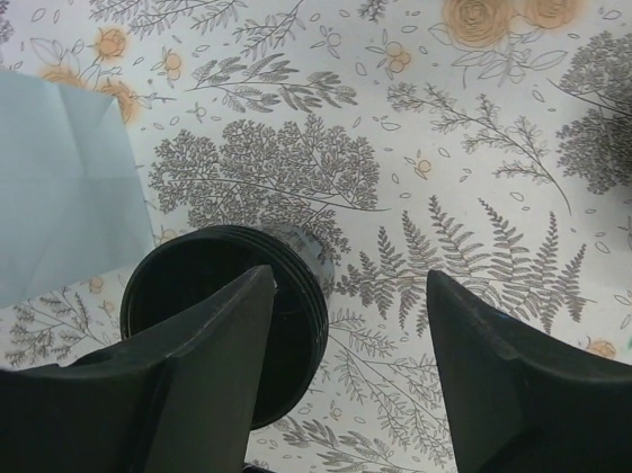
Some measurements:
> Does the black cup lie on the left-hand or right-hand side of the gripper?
Left.
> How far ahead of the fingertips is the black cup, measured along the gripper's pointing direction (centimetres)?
Roughly 3 centimetres.
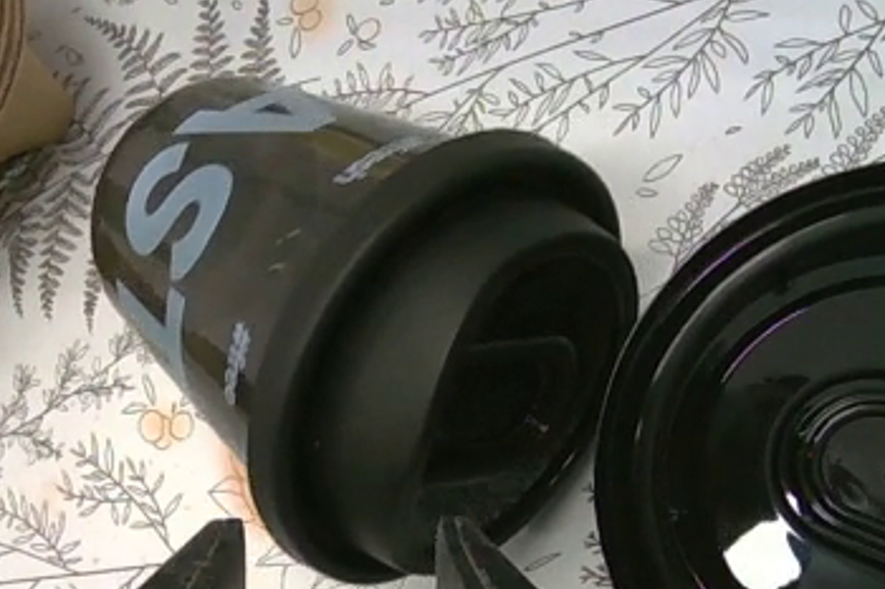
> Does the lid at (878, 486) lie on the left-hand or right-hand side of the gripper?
Right.
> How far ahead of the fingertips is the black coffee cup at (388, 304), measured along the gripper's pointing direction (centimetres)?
Roughly 3 centimetres.
